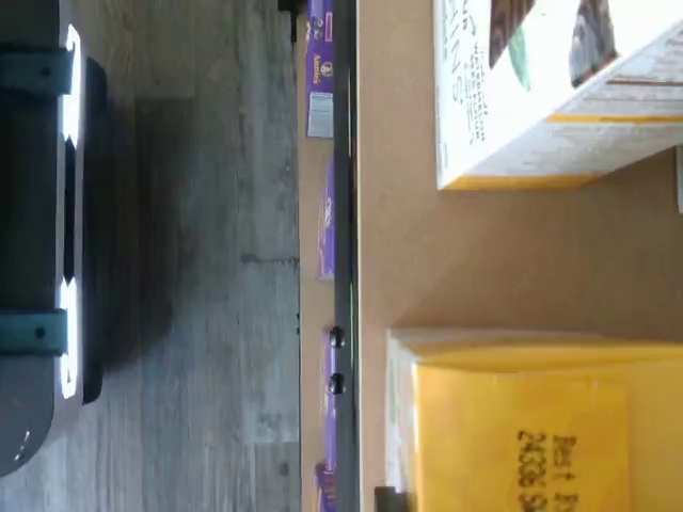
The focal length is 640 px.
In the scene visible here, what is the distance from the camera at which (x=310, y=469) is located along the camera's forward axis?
886 millimetres

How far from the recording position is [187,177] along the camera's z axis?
960 millimetres

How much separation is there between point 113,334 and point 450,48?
2.719 ft

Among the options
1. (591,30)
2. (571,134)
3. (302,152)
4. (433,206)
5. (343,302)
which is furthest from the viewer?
(302,152)

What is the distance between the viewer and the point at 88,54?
0.96 m

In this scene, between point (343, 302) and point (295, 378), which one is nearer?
point (343, 302)

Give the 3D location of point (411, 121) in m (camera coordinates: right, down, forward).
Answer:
(0.023, -0.055, 0.242)

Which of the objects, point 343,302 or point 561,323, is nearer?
point 561,323

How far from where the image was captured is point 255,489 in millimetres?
944

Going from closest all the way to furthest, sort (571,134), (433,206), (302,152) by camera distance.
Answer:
(571,134), (433,206), (302,152)

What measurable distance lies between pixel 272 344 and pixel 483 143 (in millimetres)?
805

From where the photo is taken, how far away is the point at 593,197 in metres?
0.25

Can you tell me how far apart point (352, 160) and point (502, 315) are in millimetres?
83

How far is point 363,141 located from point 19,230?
48.0 centimetres

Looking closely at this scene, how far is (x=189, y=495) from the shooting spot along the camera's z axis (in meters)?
0.93

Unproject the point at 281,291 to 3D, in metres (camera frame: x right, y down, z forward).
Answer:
(-0.105, 0.036, 0.966)

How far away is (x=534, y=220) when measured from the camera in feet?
0.80

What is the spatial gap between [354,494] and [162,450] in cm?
75.6

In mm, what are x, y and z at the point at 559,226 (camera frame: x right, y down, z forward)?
(79, -16, 245)

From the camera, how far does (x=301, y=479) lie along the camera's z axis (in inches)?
35.30

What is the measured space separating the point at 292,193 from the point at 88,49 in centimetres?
36.6

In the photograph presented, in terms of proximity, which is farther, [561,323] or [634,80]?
[561,323]

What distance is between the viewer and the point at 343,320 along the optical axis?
28.2 centimetres
